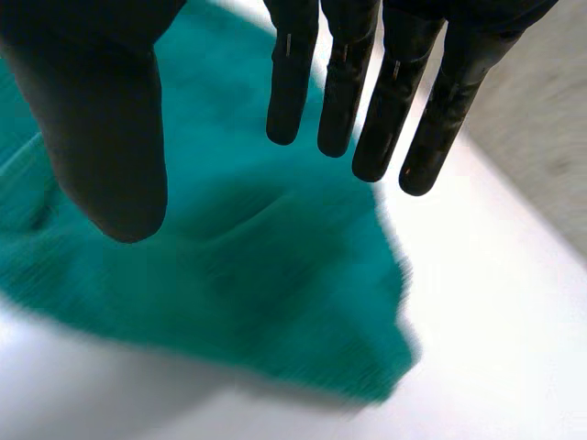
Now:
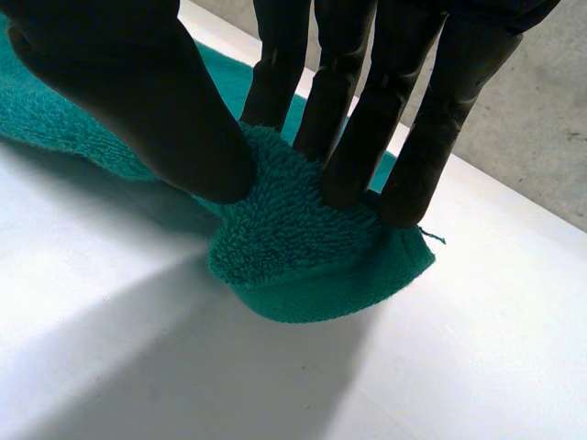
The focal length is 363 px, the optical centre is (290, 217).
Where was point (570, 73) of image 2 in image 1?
out of view
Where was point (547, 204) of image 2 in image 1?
out of view
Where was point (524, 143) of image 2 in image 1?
out of view
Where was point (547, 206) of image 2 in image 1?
out of view
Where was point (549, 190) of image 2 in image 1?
out of view
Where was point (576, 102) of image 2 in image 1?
out of view
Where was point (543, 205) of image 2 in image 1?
out of view
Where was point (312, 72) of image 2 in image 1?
hidden
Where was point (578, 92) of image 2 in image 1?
out of view
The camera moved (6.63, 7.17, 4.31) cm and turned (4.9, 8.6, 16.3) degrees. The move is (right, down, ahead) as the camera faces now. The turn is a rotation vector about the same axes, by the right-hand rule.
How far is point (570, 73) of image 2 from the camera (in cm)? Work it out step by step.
Same point in image 1: out of view, so can't triangulate
Depth by eye ≈ 49.6 cm
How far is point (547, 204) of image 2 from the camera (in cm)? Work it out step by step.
Same point in image 1: out of view, so can't triangulate
Depth by eye ≈ 55.4 cm
